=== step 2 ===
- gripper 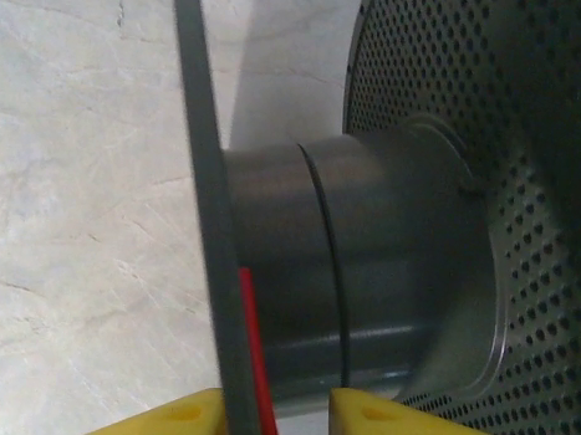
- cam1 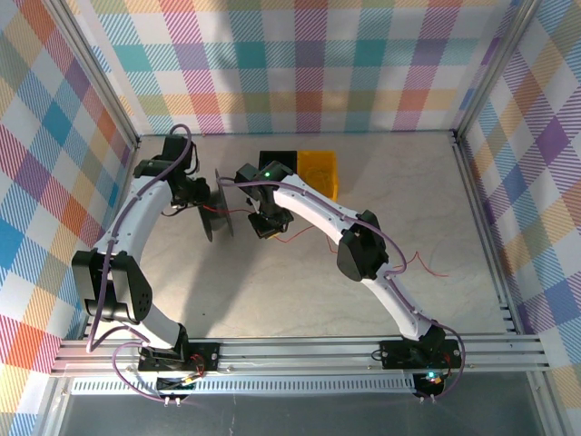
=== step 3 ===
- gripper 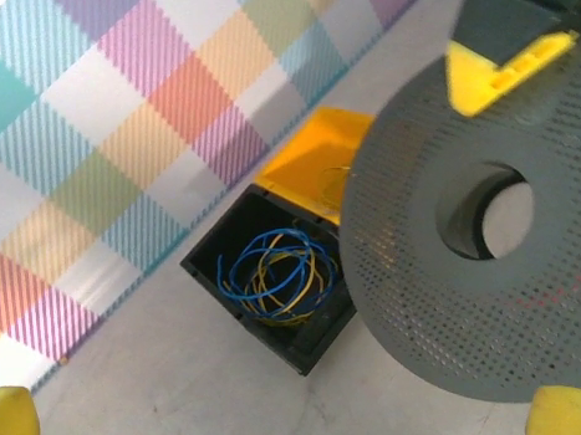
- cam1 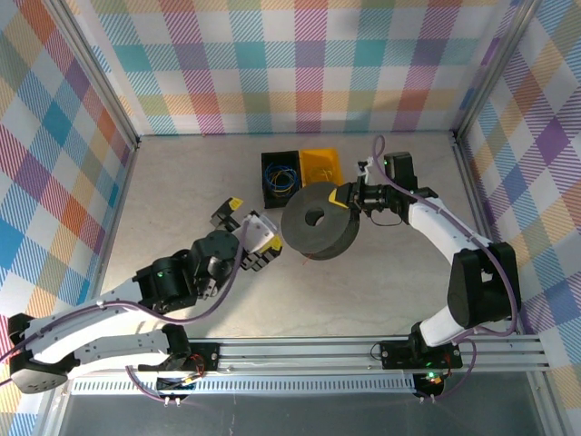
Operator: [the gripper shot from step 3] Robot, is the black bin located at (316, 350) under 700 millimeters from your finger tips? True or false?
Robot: true
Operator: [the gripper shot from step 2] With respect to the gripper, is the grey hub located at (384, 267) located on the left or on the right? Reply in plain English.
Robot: right
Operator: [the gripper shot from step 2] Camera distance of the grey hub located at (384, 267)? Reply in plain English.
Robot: About 123 millimeters from the camera.
